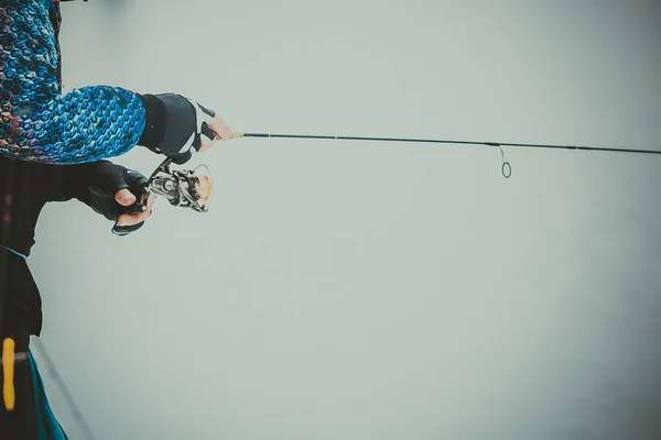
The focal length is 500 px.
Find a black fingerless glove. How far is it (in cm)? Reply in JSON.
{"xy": [175, 125], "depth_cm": 66.3}
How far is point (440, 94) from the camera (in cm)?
105.3
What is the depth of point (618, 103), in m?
1.073
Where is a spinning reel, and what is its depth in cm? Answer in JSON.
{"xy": [174, 190], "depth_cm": 76.4}
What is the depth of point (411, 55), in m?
1.045
